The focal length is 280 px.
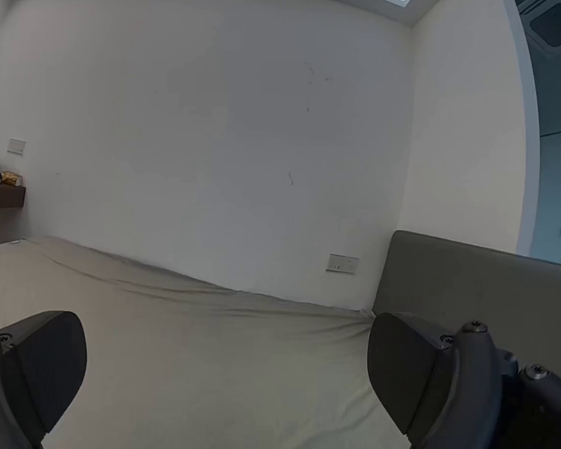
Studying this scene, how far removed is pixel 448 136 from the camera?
3.854 feet

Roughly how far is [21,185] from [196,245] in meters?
1.26

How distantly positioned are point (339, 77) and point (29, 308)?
180.6 centimetres

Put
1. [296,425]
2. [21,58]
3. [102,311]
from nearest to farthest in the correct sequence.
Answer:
[296,425], [102,311], [21,58]

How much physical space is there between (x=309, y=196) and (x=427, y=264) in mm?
692

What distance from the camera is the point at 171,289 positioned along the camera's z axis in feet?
3.95

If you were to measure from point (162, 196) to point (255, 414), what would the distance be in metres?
1.15

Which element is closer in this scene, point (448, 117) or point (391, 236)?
point (448, 117)

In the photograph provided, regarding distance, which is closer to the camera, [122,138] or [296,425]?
[296,425]

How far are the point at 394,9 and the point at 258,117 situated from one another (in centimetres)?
119.9

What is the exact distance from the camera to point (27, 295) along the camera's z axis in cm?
66.5

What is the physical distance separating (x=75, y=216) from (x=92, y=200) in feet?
0.51

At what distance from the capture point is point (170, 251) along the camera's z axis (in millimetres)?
1402

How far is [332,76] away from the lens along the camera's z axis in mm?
1420

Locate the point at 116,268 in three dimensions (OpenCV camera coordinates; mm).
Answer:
(-816, 245, 1224)

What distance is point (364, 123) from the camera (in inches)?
57.82

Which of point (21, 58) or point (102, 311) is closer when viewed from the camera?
point (102, 311)

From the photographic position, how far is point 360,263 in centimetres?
154.3

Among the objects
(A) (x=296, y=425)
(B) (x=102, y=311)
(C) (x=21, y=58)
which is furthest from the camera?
(C) (x=21, y=58)

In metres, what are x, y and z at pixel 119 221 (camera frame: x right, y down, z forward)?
(-0.883, 0.004, 1.349)

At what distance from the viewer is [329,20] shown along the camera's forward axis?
1381mm

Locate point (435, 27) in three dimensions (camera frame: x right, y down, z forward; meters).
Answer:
(0.995, -1.097, 1.206)

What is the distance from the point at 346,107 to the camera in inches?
56.93
